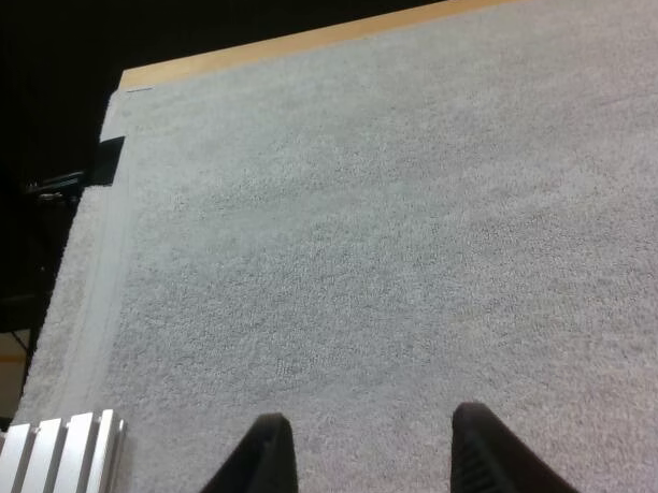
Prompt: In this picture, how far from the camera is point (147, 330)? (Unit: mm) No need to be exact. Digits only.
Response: 454

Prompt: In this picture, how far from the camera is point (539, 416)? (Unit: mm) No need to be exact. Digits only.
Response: 348

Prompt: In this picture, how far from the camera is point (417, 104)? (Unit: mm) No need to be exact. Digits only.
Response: 579

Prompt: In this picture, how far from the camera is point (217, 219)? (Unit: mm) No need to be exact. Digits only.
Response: 525

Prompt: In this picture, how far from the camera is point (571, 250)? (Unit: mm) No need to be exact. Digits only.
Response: 424

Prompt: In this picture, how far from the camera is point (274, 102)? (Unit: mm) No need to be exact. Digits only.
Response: 634

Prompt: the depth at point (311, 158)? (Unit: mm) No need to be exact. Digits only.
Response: 557

